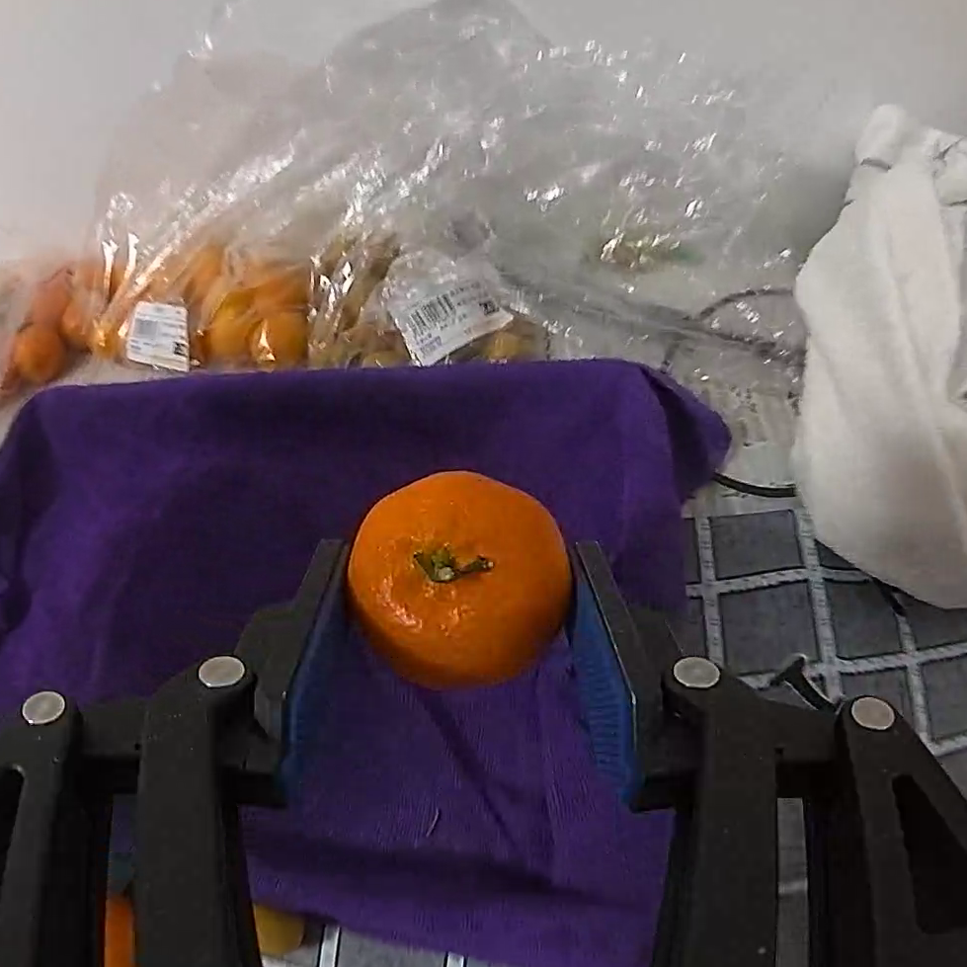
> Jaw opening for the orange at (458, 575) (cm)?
About 3.9 cm, judging by the image.
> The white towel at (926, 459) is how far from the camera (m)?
0.161 m.
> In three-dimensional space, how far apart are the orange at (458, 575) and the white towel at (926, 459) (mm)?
Close to 172 mm.
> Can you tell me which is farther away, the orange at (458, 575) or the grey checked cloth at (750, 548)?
The grey checked cloth is deeper.
